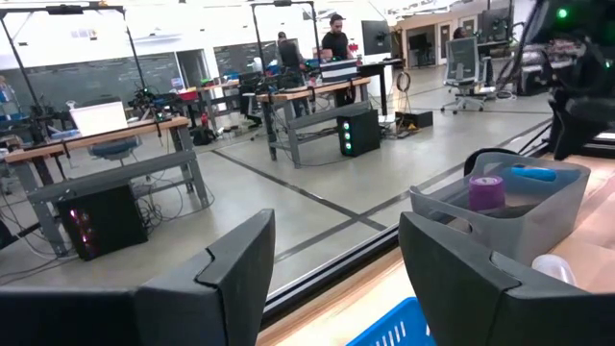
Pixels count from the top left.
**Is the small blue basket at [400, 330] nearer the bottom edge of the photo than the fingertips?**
yes

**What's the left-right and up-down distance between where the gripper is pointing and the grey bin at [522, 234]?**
199 mm right and 103 mm down

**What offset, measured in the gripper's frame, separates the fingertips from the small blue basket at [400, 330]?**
60 mm right, 141 mm down and 90 mm forward

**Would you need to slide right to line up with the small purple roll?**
yes

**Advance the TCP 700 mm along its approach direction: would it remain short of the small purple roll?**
no

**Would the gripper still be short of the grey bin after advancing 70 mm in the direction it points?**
yes

